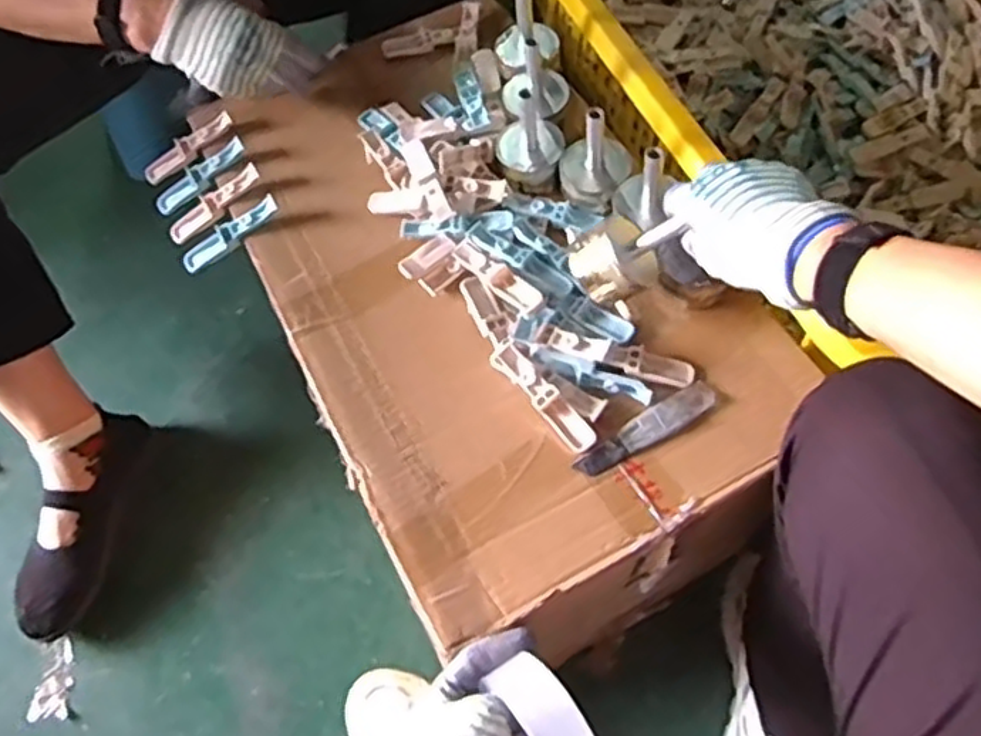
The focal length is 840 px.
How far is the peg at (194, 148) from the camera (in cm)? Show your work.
Edges: (148, 182), (229, 113)
Physical span across the line of sight ≈ 10.2 cm
Apparent span = √((229 - 148)² + (182 - 113)²) = 106 px
Depth = focal length × physical span / apparent span = 840 × 10.2 / 106 = 80.8 cm
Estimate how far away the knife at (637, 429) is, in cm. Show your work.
Edges: (578, 471), (714, 390)
Physical span across the line of sight ≈ 11.9 cm
Apparent span = √((714 - 578)² + (471 - 390)²) = 158 px
Depth = focal length × physical span / apparent span = 840 × 11.9 / 158 = 63.3 cm
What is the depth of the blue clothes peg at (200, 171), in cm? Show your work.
Edges: (157, 209), (244, 144)
Physical span across the line of sight ≈ 10.0 cm
Apparent span = √((244 - 157)² + (209 - 144)²) = 109 px
Depth = focal length × physical span / apparent span = 840 × 10.0 / 109 = 77.1 cm
